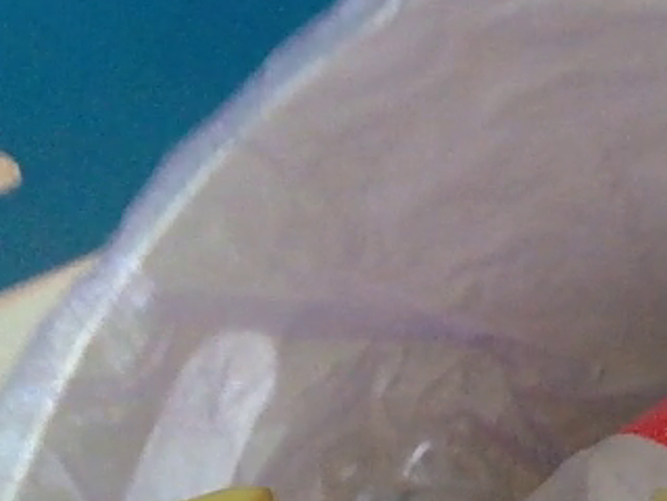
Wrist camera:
How much distance separates the camera from the spot at pixel column 265, row 174, in cm? Just the number. 18.5
Compare the depth of the spot at pixel column 517, row 316 and the spot at pixel column 288, row 78. Which is farther? spot at pixel column 517, row 316
the depth at the spot at pixel column 278, row 345, in cm? Just the number. 20.5
Could you check if the spot at pixel column 399, row 42 is closer to the camera than 30 centimeters? Yes
From this vantage point, how far off is the spot at pixel column 188, row 312, in cm? Just the number. 19.0
Estimate the true distance between the spot at pixel column 278, row 345 and the spot at pixel column 288, row 78. [cm] Just the number. 6.6
Can you estimate how far the spot at pixel column 265, row 174 is from the spot at pixel column 517, row 316, in cm? Just the number. 9.4
Give me the range from the camera to the spot at pixel column 461, row 186. [cm] Just the number. 20.7
